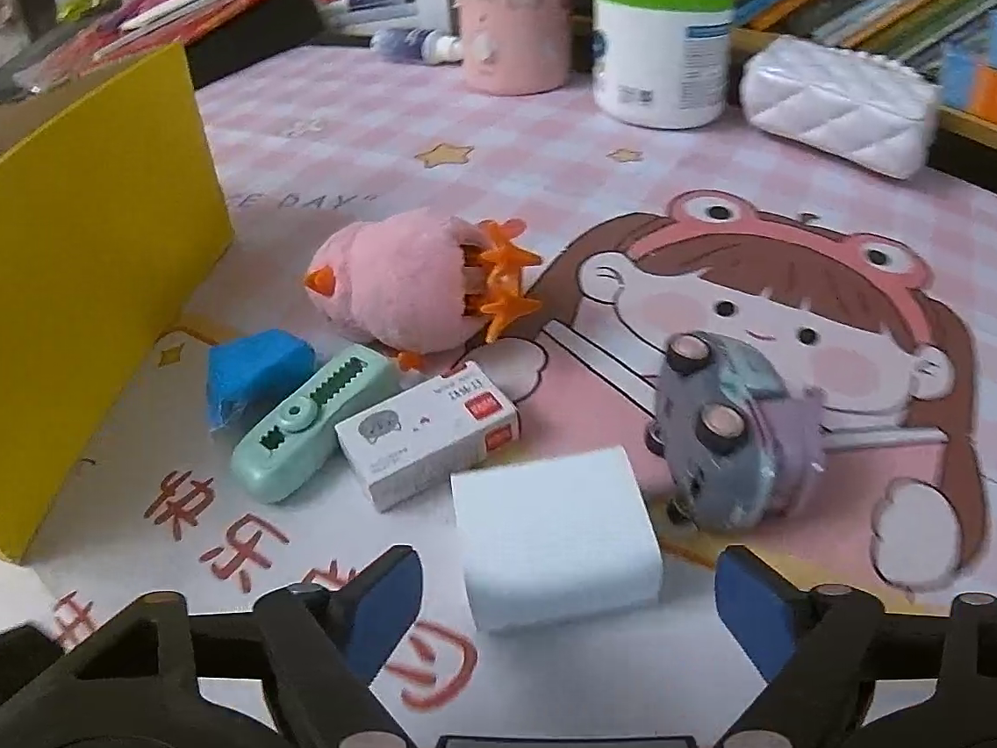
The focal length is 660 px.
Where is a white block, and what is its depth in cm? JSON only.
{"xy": [557, 539], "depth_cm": 16.5}
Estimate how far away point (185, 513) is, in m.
0.203
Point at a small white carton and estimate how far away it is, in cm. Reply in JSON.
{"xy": [430, 434], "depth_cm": 20.8}
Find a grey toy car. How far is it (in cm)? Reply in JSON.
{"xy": [724, 434], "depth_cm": 17.1}
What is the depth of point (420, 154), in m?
0.390
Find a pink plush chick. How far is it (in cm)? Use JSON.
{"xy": [404, 284], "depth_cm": 22.7}
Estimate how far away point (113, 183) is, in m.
0.221
